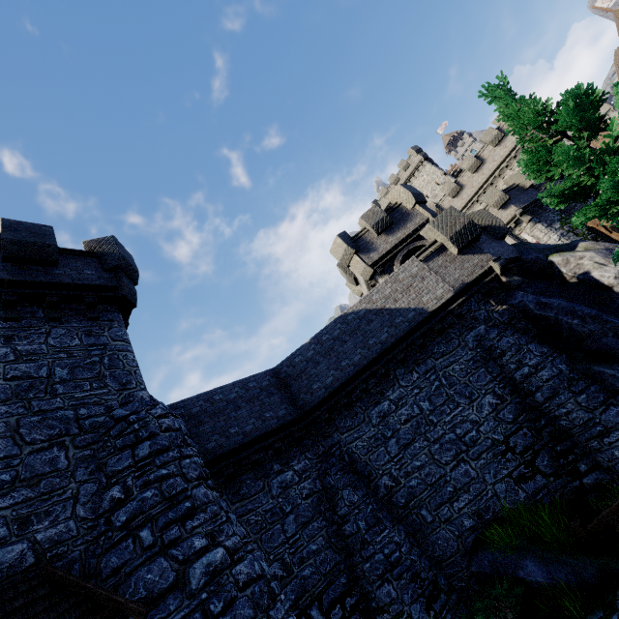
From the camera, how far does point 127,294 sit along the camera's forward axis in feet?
37.6

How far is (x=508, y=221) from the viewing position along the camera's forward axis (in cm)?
2792

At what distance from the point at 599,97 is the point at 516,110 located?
1.98 m

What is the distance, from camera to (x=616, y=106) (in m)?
8.20

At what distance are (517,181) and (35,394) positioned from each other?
36.7m

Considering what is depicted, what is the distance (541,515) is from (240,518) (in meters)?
9.06

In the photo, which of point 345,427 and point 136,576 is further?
point 345,427

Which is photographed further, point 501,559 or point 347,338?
point 347,338

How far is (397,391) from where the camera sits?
41.7 ft

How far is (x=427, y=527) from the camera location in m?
10.7

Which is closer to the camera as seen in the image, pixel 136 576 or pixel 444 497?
pixel 136 576

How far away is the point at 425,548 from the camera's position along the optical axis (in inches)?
415

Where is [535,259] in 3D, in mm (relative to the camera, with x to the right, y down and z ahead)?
(10147, -2238, 13906)

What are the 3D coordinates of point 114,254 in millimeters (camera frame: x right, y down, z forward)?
(-7561, -2120, 12008)

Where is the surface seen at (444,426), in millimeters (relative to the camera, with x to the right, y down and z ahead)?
(5102, 4407, 11703)

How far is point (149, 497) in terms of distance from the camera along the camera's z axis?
23.0 feet

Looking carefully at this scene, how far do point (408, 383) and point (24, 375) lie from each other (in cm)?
1242

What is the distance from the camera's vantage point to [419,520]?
10.9 meters

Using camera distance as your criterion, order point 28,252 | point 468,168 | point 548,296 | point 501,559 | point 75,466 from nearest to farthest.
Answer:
point 75,466
point 501,559
point 28,252
point 548,296
point 468,168

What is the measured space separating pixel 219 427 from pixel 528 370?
446 inches

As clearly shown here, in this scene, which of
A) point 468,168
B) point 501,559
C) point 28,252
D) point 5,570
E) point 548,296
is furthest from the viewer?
point 468,168

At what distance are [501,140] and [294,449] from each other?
3644 centimetres

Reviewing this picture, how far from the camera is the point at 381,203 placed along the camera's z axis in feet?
179
